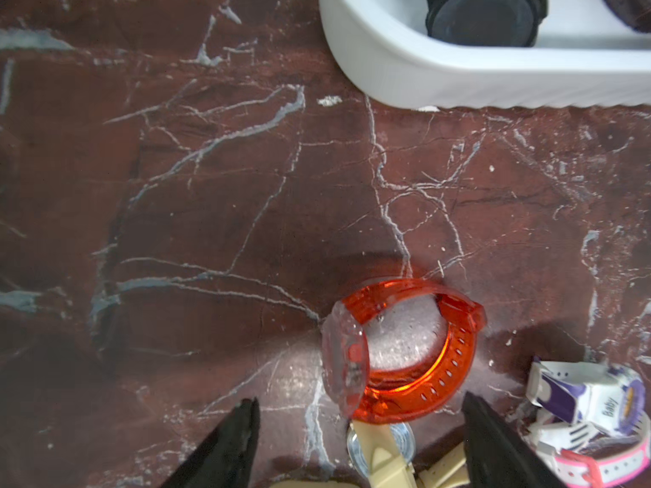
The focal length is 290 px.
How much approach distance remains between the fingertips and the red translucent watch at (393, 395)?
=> 1.5 in or so.
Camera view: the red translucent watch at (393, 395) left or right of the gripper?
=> Right, no doubt.
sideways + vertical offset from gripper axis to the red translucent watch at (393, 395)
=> Go 0.7 in to the right and 1.7 in down.
